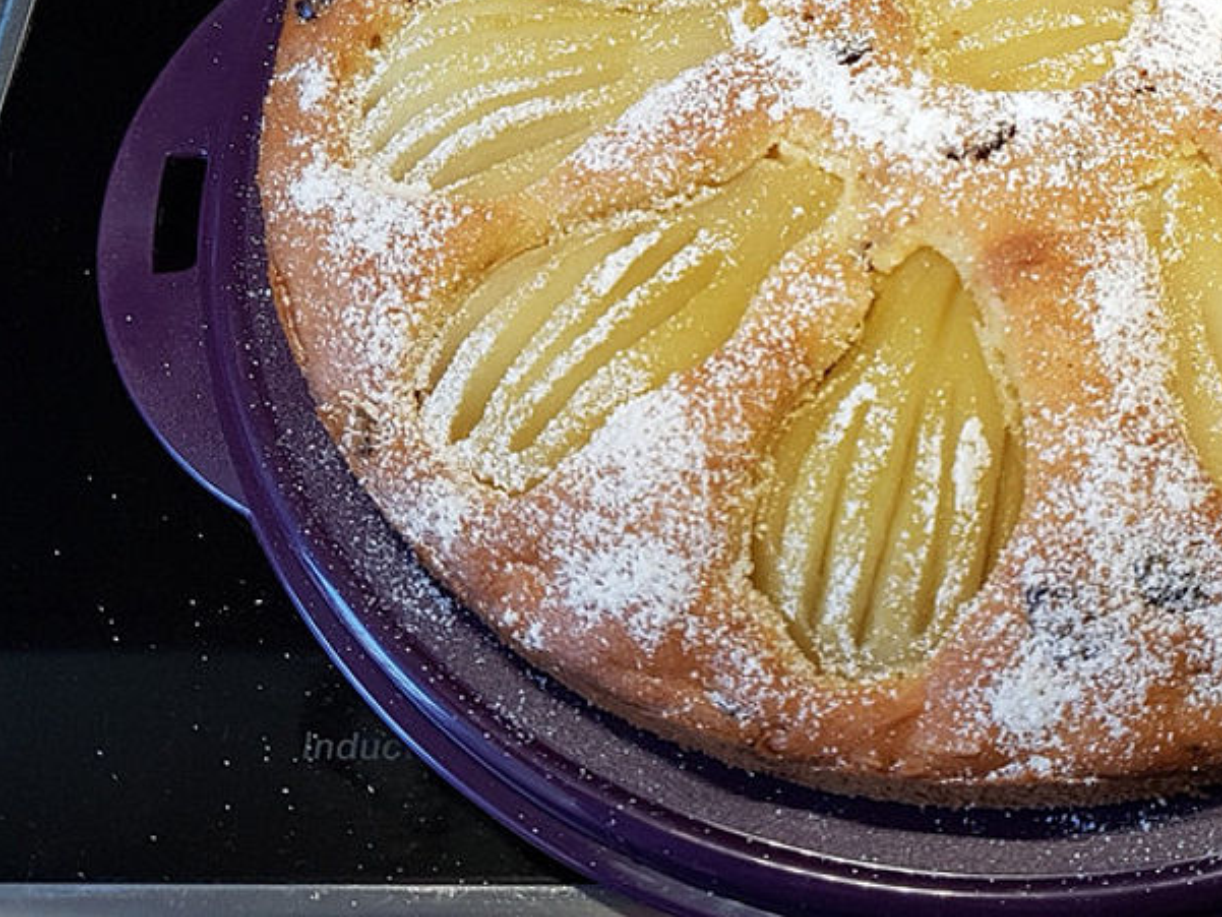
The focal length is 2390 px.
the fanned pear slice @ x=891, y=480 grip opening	4.4 centimeters.
